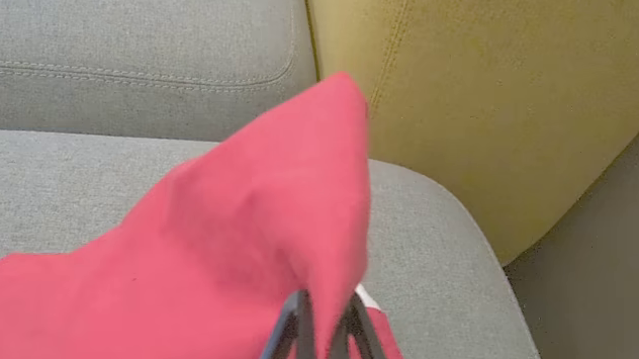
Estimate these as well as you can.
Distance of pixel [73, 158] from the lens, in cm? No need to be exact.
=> 33 cm
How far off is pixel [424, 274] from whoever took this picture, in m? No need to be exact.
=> 0.31 m
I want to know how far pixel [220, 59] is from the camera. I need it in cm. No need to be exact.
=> 48 cm
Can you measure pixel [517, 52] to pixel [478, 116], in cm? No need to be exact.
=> 6 cm
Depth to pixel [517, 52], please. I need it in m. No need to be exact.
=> 0.41 m
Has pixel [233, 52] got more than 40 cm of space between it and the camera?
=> yep
